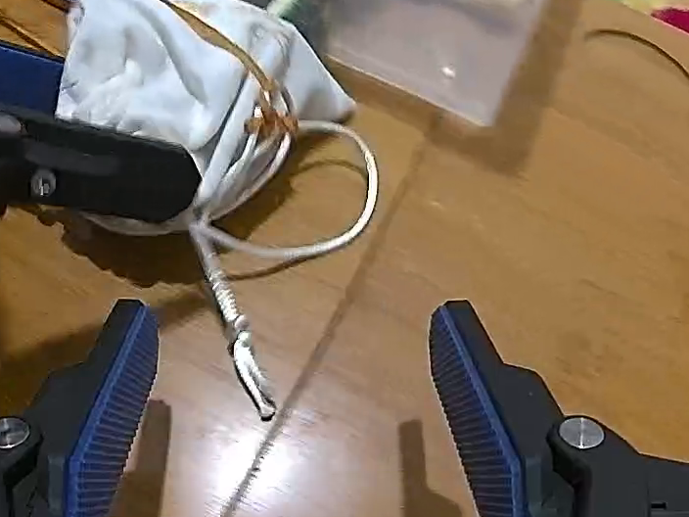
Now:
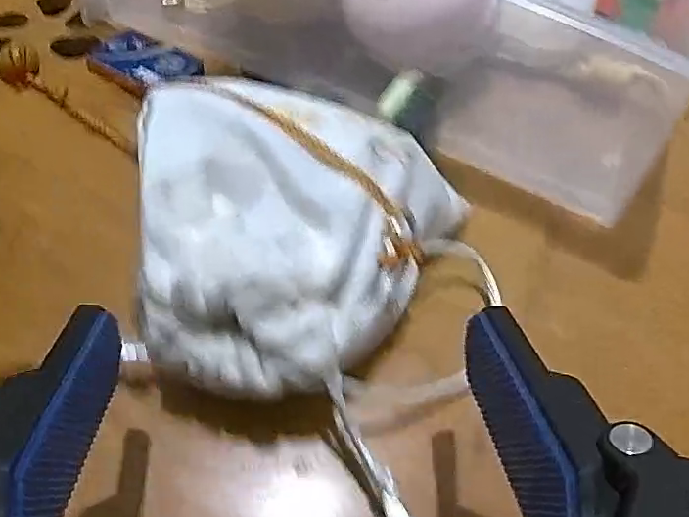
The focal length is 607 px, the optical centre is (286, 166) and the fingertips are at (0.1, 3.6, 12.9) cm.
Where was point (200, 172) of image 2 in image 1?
[119, 42]
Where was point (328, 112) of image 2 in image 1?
[219, 2]
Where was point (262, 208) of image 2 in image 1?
[163, 79]
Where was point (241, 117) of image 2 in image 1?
[145, 0]
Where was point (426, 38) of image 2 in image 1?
out of view
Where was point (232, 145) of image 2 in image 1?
[141, 23]
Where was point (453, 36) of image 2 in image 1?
out of view
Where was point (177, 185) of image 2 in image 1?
[98, 49]
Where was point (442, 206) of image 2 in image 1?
[323, 92]
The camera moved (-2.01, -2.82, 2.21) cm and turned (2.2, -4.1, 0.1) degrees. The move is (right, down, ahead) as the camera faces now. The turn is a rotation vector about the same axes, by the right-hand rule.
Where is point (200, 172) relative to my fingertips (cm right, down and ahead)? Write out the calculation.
In image 1: (119, 42)
Lens distortion: small
With the camera's turn undone = (119, 42) rotated by (-2.2, 4.1, -0.1) degrees = (166, 68)
Disparity in y = 68 − 172 = -104 px
Pixels from centre = 68 − 166 = -98 px
Depth = (focal length × move down − pixels from centre × move ahead) / disparity = (607 × (-2.82) − (-98) × 2.21) / (-104) = (-1711.74 − (-216.58)) / (-104) = -1495.16 / (-104) = 14.4 cm
Right of the camera = (x − centre x) × depth / focal length = (200 − 286) × 14.4 / 607 = -2.0 cm
Down from the camera = (y − centre y) × depth / focal length = (172 − 166) × 14.4 / 607 = 0.1 cm
From the fingertips = (right, down, depth) − fingertips = (-2.0, 0.1, 14.4) − (0.1, 3.6, 12.9) = (-2.1, -3.5, 1.5) cm
Would the fingertips close on that exact spot? no
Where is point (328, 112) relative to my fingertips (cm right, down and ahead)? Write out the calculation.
In image 1: (219, 2)
Lens distortion: small
With the camera's turn undone = (219, 2) rotated by (-2.2, 4.1, -0.1) degrees = (263, 28)
Disparity in y = 28 − 112 = -84 px
Pixels from centre = 28 − 166 = -138 px
Depth = (focal length × move down − pixels from centre × move ahead) / disparity = (607 × (-2.82) − (-138) × 2.21) / (-84) = (-1711.74 − (-304.98)) / (-84) = -1406.76 / (-84) = 16.7 cm
Right of the camera = (x − centre x) × depth / focal length = (328 − 286) × 16.7 / 607 = 1.2 cm
Down from the camera = (y − centre y) × depth / focal length = (112 − 166) × 16.7 / 607 = -1.5 cm
From the fingertips = (right, down, depth) − fingertips = (1.2, -1.5, 16.7) − (0.1, 3.6, 12.9) = (1.1, -5.1, 3.8) cm
Would the fingertips close on that exact spot? no
